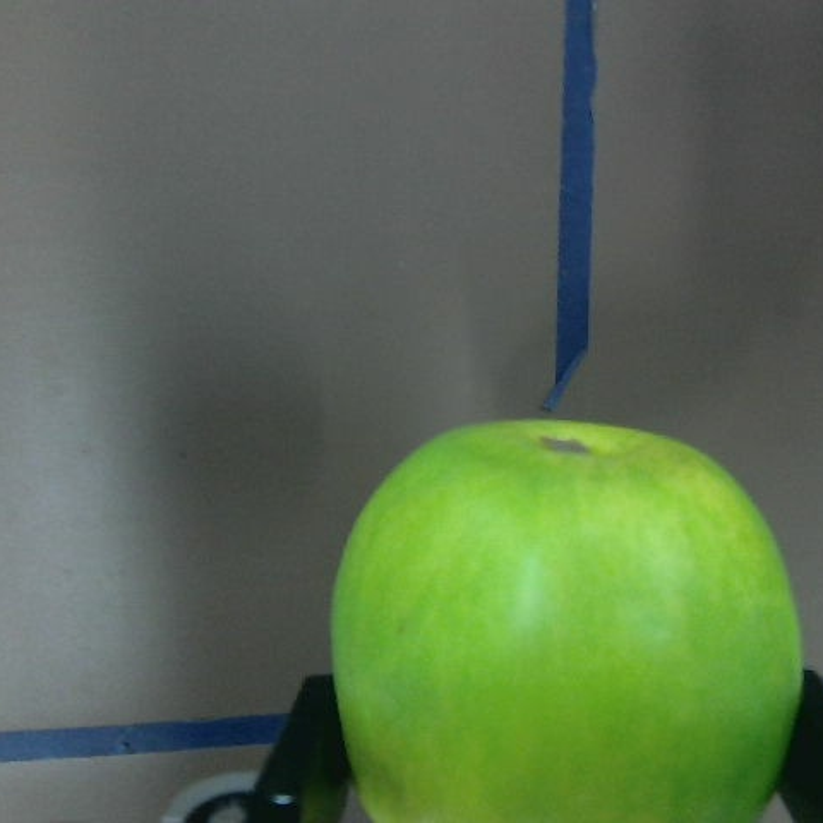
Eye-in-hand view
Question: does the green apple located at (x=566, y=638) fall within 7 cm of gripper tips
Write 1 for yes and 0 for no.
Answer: 1

